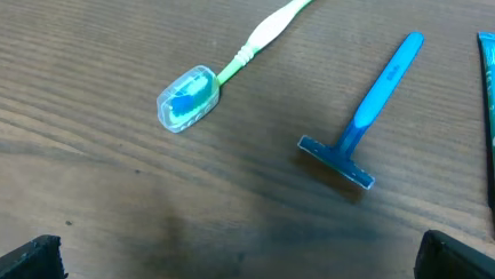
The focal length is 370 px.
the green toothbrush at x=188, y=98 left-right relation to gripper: Left
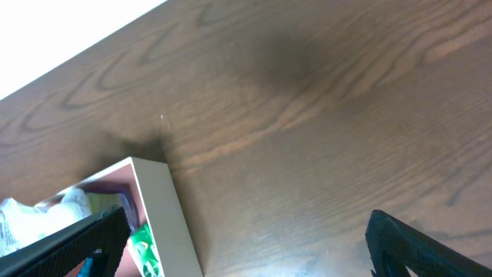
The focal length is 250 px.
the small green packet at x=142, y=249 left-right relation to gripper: Left
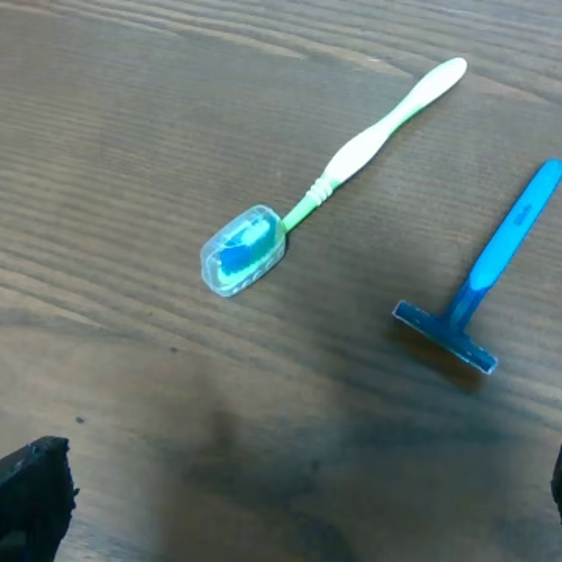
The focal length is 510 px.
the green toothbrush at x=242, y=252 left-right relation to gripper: Left
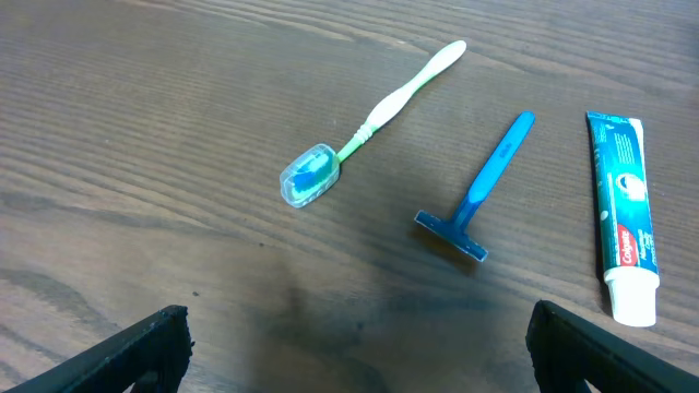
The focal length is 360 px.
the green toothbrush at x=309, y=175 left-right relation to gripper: Left
